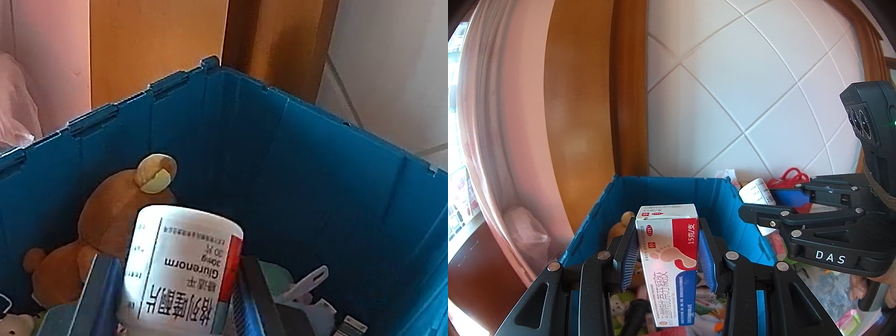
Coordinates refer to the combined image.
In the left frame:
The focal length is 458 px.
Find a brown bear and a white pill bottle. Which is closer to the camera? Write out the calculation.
Brown bear: at (121, 215), depth ≈ 42.2 cm
White pill bottle: at (173, 289), depth ≈ 10.2 cm
Compare the depths: 10.2 < 42.2
Answer: white pill bottle
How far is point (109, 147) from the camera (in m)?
0.489
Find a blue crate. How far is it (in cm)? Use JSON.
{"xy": [322, 155], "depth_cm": 54.3}
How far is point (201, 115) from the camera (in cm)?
59.7
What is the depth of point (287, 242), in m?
0.618
